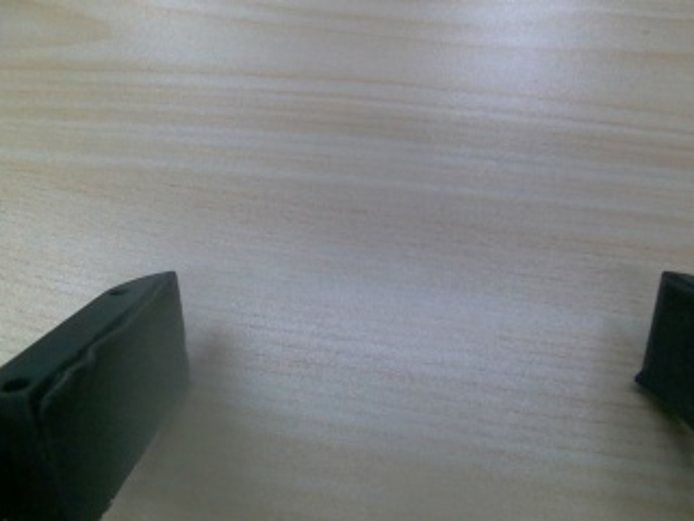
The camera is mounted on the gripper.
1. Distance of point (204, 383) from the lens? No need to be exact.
~10 centimetres
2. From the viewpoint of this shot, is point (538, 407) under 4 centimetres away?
no
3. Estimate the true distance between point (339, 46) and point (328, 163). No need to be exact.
~4 centimetres
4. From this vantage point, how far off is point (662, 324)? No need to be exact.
~8 centimetres
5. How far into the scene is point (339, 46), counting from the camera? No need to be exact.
~14 centimetres
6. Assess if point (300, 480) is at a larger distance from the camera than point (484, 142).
no
